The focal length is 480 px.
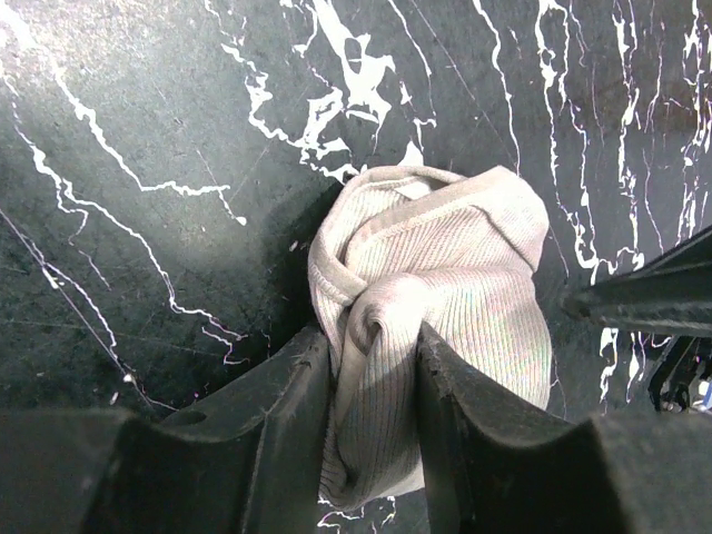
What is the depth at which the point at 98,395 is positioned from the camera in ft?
0.38

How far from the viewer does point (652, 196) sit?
28.6 cm

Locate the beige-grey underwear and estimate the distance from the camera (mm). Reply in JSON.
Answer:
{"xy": [437, 279], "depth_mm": 142}

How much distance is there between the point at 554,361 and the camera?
9.84 inches

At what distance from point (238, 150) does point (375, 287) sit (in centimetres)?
5.0

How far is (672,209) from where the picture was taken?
311mm

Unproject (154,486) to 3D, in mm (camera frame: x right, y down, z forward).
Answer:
(-17, 18, 40)

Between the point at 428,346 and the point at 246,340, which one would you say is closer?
the point at 428,346

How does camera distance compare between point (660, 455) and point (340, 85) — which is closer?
point (660, 455)

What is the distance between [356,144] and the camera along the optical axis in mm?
146

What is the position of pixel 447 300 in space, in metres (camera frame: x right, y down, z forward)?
(0.028, 0.010, 0.143)

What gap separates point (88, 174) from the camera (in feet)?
0.35

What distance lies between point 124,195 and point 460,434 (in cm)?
8.9

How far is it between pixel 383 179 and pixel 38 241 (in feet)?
0.29

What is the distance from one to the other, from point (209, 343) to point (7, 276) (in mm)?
48

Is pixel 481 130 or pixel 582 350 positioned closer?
pixel 481 130

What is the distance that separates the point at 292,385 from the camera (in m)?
0.09

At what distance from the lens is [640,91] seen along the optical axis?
0.826 feet
